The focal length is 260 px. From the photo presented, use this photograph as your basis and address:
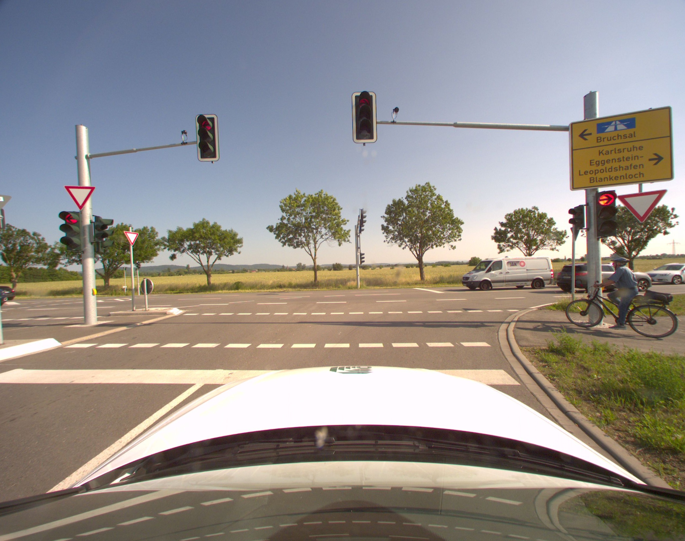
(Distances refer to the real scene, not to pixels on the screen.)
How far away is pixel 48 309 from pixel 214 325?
12958mm

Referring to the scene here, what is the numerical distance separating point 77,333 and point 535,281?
2285 centimetres

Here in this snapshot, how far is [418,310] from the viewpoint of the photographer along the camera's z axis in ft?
31.0

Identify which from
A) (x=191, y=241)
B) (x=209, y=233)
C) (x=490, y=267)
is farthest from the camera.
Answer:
(x=191, y=241)

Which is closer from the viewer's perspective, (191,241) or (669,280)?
(669,280)

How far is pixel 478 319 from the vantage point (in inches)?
298

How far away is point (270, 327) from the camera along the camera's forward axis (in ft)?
23.1

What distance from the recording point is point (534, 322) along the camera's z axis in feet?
22.7

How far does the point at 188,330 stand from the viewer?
6887mm

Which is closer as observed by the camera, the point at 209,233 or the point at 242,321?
the point at 242,321

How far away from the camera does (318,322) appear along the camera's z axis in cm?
770

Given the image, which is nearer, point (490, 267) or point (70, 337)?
point (70, 337)

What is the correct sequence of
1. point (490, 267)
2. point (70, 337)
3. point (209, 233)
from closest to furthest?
point (70, 337)
point (490, 267)
point (209, 233)

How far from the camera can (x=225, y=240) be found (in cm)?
3311

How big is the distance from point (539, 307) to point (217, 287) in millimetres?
34204

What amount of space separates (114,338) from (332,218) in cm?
2759

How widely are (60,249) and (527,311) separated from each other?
51524mm

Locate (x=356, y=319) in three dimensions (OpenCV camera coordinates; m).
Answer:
(0.27, 1.55, 8.03)

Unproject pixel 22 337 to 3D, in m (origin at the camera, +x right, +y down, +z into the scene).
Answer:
(-8.08, 1.68, 6.38)

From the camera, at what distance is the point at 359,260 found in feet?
82.9

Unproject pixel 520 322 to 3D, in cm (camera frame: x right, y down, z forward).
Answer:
(468, 143, 692)

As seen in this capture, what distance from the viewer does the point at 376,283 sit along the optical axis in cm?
3342

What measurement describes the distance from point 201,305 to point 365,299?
844 centimetres
